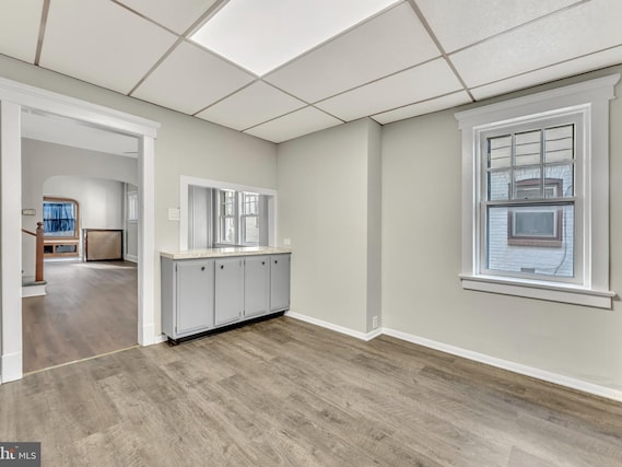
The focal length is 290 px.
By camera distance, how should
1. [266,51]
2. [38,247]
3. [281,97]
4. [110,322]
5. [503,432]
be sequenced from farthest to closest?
1. [38,247]
2. [110,322]
3. [281,97]
4. [266,51]
5. [503,432]

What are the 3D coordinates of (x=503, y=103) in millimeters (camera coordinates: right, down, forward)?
(1749, -1183, 2626)

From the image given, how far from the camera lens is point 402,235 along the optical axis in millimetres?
3314

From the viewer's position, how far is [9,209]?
2.29 meters

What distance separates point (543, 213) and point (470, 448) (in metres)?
2.03

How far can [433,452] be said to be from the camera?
5.33 ft

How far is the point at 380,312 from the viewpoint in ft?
11.5

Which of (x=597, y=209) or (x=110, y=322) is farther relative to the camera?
(x=110, y=322)

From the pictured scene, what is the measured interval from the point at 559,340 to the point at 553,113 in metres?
1.90

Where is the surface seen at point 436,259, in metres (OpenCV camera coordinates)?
(1.33, 0.28, 3.06)

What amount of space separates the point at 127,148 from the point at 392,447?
6748 mm

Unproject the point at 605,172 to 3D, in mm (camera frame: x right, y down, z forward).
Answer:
(2242, -467, 2192)

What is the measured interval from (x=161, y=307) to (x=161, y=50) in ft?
8.00

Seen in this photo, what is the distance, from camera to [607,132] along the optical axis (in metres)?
2.18

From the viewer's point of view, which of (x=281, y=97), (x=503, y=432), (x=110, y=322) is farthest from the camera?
(x=110, y=322)

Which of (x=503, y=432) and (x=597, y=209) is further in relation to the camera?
(x=597, y=209)

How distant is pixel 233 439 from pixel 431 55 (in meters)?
2.84

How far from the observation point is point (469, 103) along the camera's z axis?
2828mm

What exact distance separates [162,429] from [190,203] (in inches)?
205

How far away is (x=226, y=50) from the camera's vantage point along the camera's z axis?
2.13 m

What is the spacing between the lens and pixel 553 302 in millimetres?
2402

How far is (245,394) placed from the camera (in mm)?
2191
